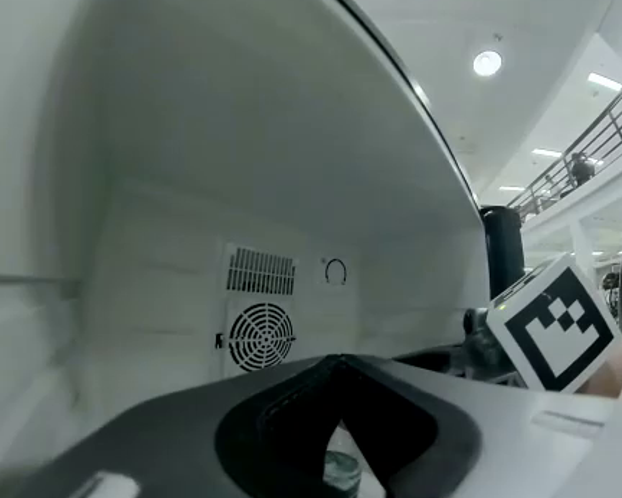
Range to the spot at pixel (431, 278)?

272 millimetres

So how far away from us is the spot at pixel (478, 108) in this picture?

3903 millimetres

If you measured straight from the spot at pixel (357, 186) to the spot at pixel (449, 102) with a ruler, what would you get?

6238 millimetres

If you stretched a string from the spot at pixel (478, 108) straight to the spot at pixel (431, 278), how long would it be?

6467 millimetres

